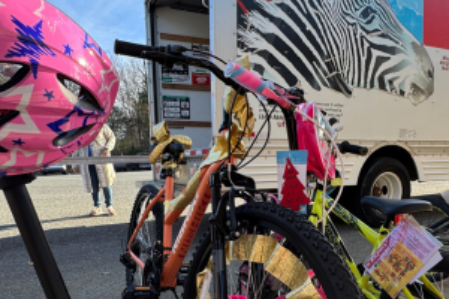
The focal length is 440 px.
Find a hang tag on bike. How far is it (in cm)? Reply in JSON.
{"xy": [403, 256], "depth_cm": 115.7}
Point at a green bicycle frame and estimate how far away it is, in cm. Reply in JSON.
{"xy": [365, 277], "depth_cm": 137.1}
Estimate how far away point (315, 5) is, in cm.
309.3
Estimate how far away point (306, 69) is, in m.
3.120
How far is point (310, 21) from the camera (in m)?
3.082
